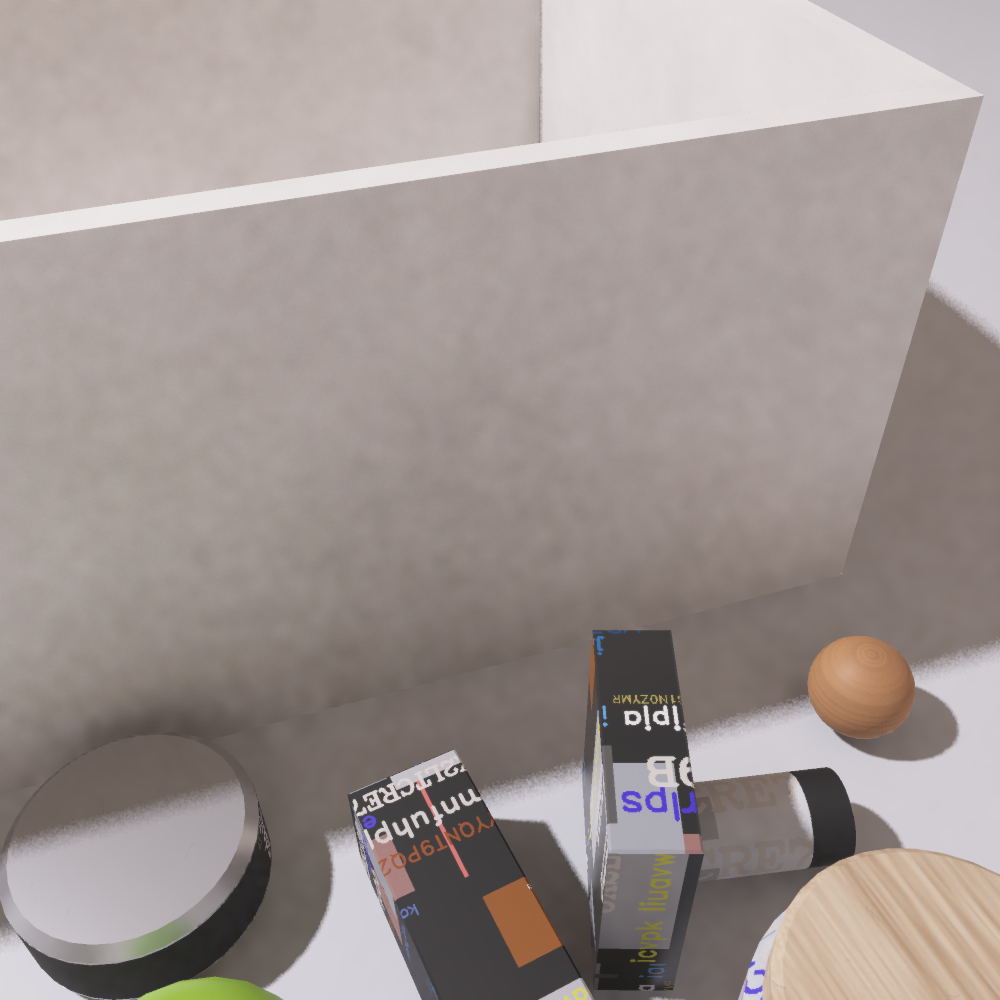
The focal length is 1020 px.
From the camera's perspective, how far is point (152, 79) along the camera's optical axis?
0.608 metres

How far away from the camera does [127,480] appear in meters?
0.320

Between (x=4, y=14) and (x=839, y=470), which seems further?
(x=4, y=14)

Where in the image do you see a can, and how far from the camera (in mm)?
(136, 865), 332 mm

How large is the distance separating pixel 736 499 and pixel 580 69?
32.5 cm

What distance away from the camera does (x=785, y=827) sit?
0.345 meters

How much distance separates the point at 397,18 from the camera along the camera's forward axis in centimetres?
62.9

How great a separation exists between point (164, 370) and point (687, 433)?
0.619 ft

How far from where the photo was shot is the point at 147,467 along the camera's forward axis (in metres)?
0.319

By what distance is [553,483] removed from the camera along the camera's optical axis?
37.8cm

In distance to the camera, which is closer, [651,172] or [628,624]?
[651,172]

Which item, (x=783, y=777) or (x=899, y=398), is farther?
(x=899, y=398)

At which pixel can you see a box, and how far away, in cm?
(638, 812), 28.5 cm

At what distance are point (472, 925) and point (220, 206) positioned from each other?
219 millimetres

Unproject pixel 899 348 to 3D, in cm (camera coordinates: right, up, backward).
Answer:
(15.2, 5.8, -38.9)

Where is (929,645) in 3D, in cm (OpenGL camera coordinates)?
(18.6, -6.3, -44.1)

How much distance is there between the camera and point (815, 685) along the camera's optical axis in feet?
1.298

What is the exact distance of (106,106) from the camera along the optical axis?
0.610m

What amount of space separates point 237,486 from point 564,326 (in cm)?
11.9
